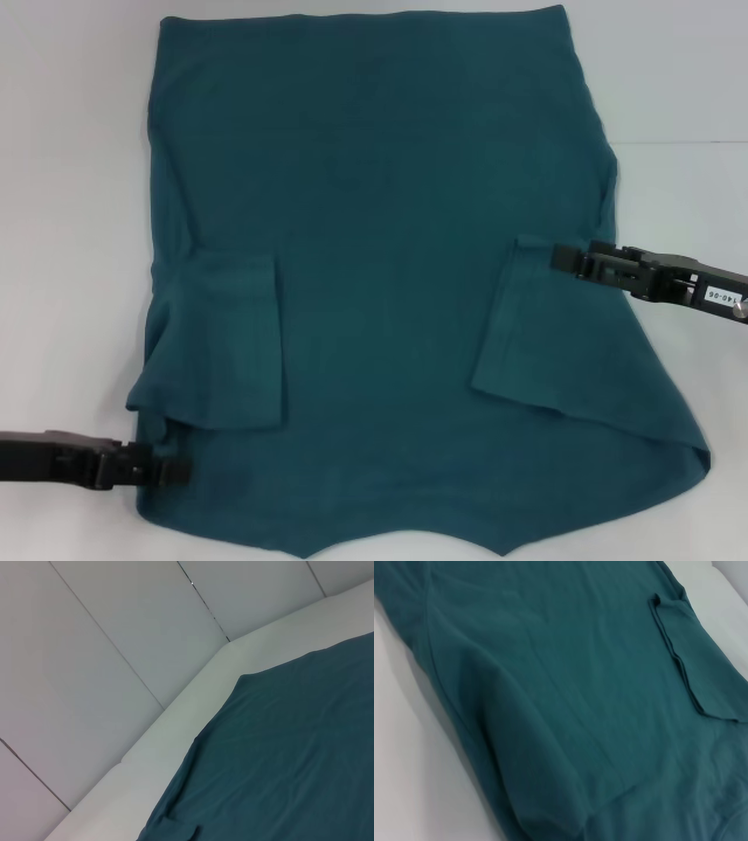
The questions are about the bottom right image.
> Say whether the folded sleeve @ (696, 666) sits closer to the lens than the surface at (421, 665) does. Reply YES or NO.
NO
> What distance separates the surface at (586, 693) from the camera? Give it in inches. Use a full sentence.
The surface at (586, 693) lies at roughly 11.6 inches from the camera.
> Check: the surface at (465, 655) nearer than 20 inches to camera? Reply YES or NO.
YES
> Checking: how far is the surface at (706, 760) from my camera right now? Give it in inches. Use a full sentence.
The surface at (706, 760) lies at roughly 13.7 inches from the camera.
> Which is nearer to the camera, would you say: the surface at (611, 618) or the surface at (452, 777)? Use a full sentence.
The nearer to the camera, of the surface at (611, 618) and the surface at (452, 777), is the surface at (452, 777).
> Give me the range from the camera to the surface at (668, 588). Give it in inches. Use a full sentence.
By my estimate, the surface at (668, 588) is 21.3 inches from the camera.
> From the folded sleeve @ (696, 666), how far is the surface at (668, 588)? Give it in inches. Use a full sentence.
The actual distance between the folded sleeve @ (696, 666) and the surface at (668, 588) is close to 6.1 inches.
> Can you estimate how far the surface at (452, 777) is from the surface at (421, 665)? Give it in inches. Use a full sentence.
The 3D distance between the surface at (421, 665) and the surface at (452, 777) comes to 2.9 inches.
